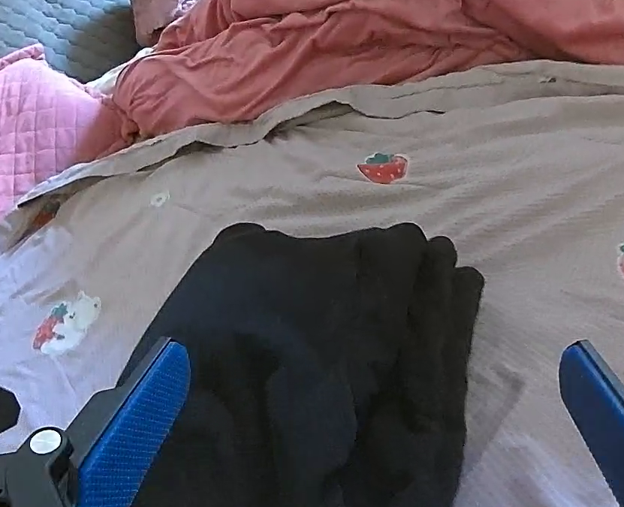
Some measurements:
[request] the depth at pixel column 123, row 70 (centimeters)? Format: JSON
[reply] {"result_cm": 87}
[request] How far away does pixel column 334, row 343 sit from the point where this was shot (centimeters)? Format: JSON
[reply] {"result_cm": 25}
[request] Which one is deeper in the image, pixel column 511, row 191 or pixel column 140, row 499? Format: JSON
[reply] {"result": "pixel column 511, row 191"}
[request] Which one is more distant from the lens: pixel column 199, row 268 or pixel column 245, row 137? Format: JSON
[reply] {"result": "pixel column 245, row 137"}
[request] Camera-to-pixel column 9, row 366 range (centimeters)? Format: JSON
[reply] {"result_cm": 43}
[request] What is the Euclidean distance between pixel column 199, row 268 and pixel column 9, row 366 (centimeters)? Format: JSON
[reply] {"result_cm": 29}
